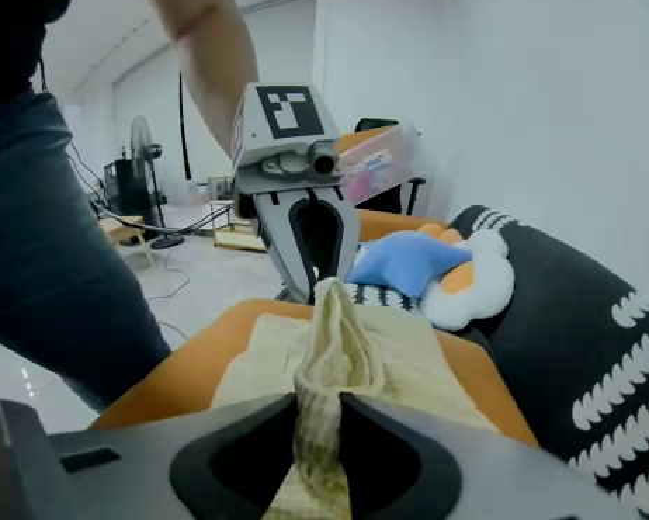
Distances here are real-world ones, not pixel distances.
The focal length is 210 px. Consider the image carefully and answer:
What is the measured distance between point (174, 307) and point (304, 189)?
52.79 inches

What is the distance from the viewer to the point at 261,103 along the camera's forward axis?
0.537 ft

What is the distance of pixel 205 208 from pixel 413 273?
2364 mm

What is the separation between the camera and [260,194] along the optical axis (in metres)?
0.184

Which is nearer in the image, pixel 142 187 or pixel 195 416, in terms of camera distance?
pixel 195 416

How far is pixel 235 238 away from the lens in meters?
1.953

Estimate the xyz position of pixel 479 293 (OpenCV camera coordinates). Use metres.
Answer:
(0.356, 0.067, 0.421)

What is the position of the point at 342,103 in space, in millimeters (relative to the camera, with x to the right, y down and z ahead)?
(142, -1283, 1566)

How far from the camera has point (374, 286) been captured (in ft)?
2.053

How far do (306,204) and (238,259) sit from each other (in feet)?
5.834

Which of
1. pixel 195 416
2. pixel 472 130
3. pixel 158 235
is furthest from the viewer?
pixel 158 235

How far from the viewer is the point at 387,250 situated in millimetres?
589

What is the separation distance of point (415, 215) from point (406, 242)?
1196mm

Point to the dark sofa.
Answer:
(606, 343)

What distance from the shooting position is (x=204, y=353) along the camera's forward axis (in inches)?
9.85

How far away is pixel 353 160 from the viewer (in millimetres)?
1213

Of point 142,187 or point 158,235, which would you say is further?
point 158,235

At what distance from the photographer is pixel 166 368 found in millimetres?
215
